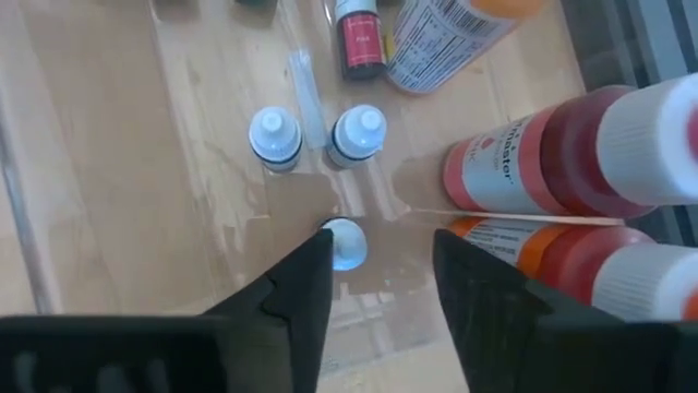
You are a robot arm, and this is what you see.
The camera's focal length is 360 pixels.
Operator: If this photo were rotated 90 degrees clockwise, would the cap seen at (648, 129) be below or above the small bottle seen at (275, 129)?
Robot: below
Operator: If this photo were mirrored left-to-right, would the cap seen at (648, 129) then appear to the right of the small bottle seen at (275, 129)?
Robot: no
